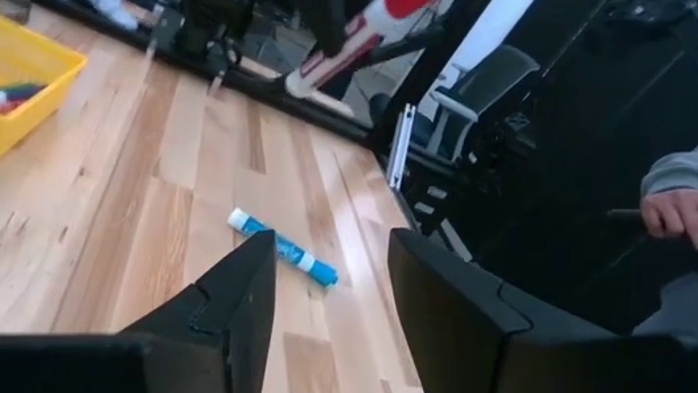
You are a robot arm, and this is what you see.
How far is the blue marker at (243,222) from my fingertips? Close to 0.315 m.
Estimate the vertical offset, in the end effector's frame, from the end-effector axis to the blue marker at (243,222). You'd move 0.130 m down.
